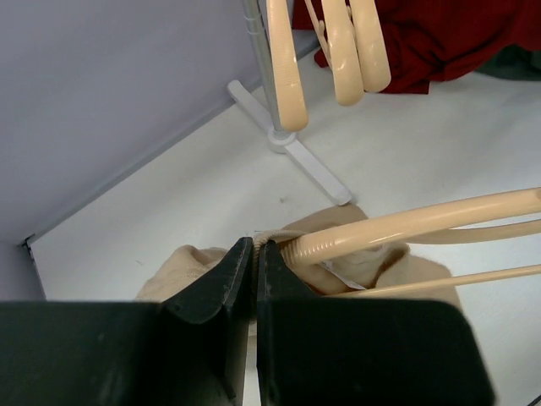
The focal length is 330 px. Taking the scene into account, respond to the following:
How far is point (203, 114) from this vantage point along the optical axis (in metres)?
0.73

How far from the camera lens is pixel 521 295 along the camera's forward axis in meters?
0.47

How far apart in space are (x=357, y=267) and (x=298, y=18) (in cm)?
63.3

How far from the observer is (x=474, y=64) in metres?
0.55

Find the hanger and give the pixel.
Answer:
[355,233]

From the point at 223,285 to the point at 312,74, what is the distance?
703mm

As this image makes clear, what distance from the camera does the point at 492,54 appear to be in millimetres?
518

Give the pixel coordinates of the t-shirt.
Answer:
(191, 265)

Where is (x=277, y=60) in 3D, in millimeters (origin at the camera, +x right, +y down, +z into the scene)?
(10, -134, 299)

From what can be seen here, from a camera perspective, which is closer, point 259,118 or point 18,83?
point 18,83

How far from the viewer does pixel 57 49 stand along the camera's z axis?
48.4 centimetres

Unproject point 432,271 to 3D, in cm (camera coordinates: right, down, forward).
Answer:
(25.1, 9.5, 49.8)

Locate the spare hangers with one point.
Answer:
[338, 51]

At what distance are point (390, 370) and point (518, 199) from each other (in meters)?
0.14

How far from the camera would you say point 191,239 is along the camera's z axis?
0.62m

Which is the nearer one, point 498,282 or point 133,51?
point 498,282

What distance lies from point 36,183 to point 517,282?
0.84 meters

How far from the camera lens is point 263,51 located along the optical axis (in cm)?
45.1

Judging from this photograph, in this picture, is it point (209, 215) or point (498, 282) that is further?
point (209, 215)

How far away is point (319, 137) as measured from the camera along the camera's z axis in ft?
2.12
